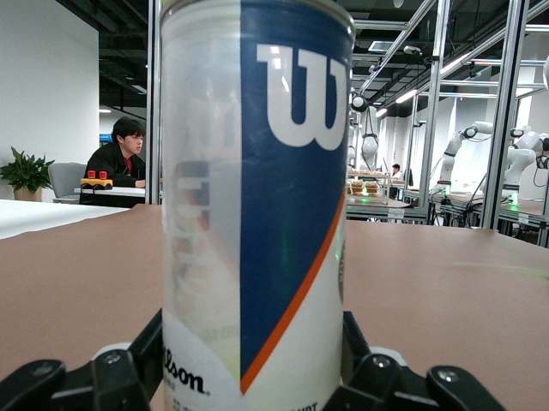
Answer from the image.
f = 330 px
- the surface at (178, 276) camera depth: 4.2 inches
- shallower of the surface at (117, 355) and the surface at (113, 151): the surface at (117, 355)
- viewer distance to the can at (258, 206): 3.8 inches
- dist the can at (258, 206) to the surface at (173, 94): 1.7 inches
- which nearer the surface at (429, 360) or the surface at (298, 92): the surface at (298, 92)
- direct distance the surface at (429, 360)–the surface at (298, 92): 11.5 inches
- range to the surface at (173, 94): 4.0 inches
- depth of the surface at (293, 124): 3.8 inches
